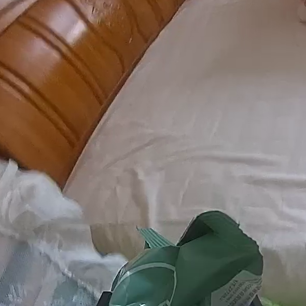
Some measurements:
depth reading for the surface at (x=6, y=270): 0.336 metres.
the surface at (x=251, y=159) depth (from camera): 0.660 metres.
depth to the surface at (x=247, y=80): 0.848 metres.
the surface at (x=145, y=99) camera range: 0.991 metres.
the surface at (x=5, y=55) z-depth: 0.807 metres.
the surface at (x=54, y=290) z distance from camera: 0.361 metres.
